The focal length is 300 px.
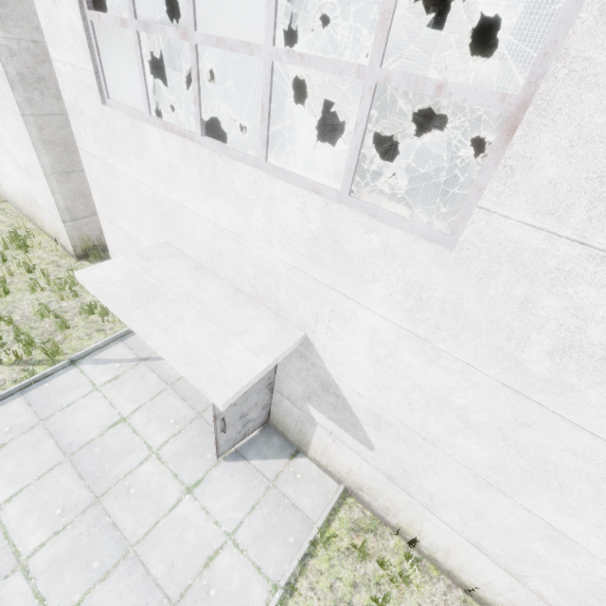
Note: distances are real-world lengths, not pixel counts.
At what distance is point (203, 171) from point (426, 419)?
13.8 feet

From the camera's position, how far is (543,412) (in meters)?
2.70

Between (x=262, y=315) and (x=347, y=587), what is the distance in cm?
428

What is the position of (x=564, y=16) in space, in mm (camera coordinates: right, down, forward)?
(1461, -1598, 1690)

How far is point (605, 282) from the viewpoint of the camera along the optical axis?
2.05 meters

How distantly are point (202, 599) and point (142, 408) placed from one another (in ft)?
11.0

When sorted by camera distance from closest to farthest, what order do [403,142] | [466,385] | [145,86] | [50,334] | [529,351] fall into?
1. [529,351]
2. [466,385]
3. [145,86]
4. [50,334]
5. [403,142]

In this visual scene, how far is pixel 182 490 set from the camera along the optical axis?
5180mm

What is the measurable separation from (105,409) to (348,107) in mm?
12989

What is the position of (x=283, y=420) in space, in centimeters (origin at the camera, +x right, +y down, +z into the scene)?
(-37, 226, 582)

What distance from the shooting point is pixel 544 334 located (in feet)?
7.91

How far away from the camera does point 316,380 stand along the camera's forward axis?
15.0ft

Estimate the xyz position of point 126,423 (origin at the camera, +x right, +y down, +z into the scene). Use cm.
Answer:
(-344, 235, 589)

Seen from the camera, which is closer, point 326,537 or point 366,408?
point 366,408

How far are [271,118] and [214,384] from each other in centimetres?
292

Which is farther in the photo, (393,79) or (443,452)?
(443,452)

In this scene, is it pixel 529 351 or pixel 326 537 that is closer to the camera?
pixel 529 351

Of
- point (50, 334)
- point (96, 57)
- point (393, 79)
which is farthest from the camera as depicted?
point (50, 334)

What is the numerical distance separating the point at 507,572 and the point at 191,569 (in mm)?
4324

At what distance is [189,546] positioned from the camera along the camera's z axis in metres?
4.64

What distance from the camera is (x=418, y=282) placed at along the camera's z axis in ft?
9.39

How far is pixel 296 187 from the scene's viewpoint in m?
3.22

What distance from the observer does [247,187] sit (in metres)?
3.65
